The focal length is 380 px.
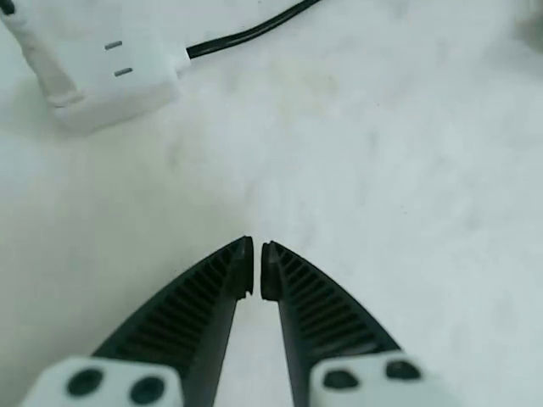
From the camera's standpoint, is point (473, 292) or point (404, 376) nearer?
point (404, 376)

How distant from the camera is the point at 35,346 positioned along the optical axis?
0.467 feet

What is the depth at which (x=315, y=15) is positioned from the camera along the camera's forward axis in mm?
177

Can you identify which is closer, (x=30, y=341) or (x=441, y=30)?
(x=30, y=341)

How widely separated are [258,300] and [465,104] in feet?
0.413

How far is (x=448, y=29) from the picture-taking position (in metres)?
0.180

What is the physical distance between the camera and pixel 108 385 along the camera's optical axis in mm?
70

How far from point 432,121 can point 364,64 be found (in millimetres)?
40

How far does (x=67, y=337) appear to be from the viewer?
0.143 m

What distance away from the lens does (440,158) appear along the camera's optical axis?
0.167 meters

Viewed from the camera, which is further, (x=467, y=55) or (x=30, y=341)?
(x=467, y=55)

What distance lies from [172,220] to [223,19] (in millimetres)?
93

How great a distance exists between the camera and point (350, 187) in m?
0.162

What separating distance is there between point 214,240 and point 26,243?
0.072 meters

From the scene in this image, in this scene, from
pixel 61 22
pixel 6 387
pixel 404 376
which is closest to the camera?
pixel 404 376

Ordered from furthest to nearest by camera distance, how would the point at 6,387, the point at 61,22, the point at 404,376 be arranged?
the point at 61,22
the point at 6,387
the point at 404,376

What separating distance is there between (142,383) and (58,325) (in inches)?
3.68

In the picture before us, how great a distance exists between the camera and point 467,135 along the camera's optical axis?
0.558 ft

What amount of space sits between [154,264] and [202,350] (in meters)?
0.073

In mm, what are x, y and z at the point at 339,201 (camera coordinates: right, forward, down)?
(25, 160, -1)

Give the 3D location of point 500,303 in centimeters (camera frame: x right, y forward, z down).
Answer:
(9.0, 15.7, 4.1)

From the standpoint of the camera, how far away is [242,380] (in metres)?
0.145

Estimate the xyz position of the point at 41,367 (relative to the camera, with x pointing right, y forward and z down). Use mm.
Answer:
(-88, 141, 61)
